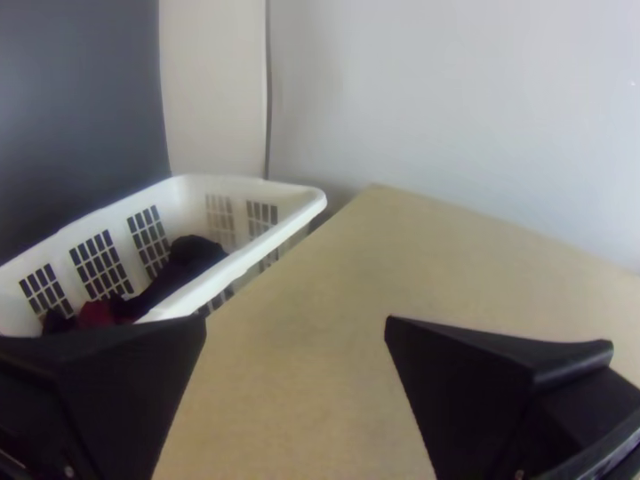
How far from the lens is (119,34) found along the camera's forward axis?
73.4 cm

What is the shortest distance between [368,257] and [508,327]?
0.191m

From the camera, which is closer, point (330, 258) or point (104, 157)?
point (330, 258)

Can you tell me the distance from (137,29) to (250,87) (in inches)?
22.48

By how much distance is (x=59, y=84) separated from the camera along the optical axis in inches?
24.14

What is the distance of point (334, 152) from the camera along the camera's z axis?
0.743 meters

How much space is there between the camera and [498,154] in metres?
0.547

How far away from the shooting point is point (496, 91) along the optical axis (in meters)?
0.490

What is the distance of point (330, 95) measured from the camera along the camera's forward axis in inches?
26.71

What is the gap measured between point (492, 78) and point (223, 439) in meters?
0.695

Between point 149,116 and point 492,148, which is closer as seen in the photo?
point 492,148

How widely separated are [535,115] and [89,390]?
2.312 feet

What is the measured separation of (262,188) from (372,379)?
40.8cm

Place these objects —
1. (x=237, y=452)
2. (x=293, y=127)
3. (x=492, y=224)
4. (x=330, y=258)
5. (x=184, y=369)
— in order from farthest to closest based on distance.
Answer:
1. (x=293, y=127)
2. (x=492, y=224)
3. (x=330, y=258)
4. (x=237, y=452)
5. (x=184, y=369)

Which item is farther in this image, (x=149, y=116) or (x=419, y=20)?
(x=149, y=116)

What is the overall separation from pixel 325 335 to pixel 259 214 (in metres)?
0.353

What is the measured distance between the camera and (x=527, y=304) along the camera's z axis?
307 millimetres

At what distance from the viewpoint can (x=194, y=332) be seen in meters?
0.095

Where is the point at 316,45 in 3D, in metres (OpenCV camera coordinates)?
(0.002, -0.466, 0.630)

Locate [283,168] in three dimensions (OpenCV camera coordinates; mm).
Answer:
(-104, -205, 856)

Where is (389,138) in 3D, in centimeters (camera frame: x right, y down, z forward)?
(16.0, -22.9, 65.6)

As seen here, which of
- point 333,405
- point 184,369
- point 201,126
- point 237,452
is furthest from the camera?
point 201,126

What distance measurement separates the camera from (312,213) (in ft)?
1.443
